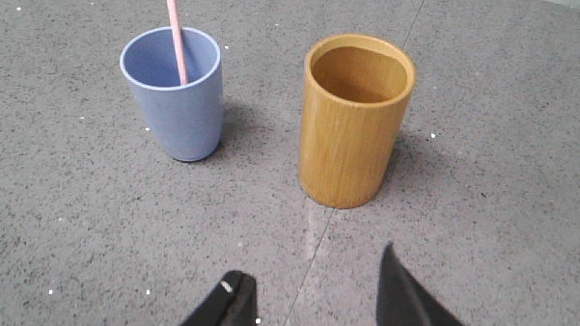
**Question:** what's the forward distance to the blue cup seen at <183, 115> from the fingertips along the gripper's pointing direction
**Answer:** 0.278m

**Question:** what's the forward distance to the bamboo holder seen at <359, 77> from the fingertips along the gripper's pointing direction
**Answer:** 0.300m

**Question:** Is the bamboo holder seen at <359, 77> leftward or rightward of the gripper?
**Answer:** right

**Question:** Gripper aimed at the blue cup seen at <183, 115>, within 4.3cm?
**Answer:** no

